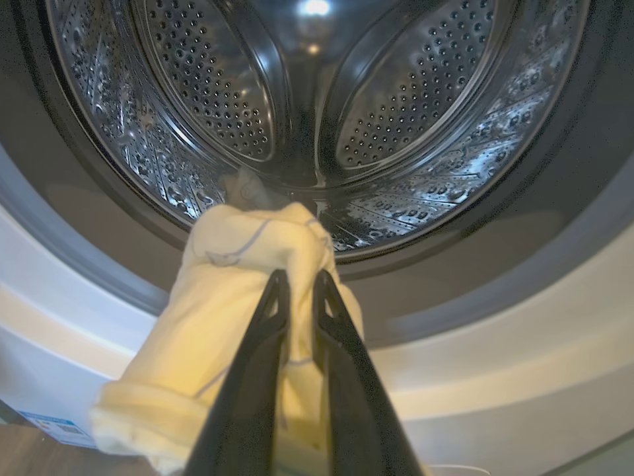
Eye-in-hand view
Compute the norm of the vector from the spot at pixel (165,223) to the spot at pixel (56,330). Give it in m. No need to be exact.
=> 0.12 metres
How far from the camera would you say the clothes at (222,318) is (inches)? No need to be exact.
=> 4 inches
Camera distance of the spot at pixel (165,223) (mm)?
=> 238 millimetres
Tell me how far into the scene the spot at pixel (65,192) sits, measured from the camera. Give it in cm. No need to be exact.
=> 17 centimetres
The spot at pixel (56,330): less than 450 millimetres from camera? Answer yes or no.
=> Yes
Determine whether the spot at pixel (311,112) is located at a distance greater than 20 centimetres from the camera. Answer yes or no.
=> Yes
